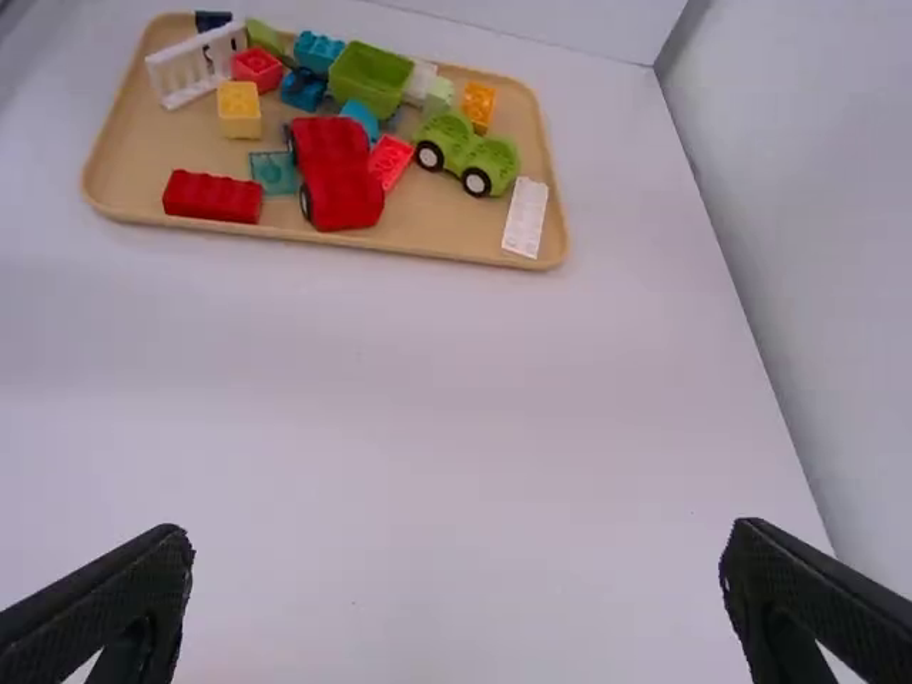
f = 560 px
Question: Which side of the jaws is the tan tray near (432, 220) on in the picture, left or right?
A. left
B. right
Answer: A

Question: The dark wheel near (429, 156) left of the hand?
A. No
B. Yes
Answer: B

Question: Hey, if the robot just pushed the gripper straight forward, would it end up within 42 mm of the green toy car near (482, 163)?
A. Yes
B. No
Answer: A

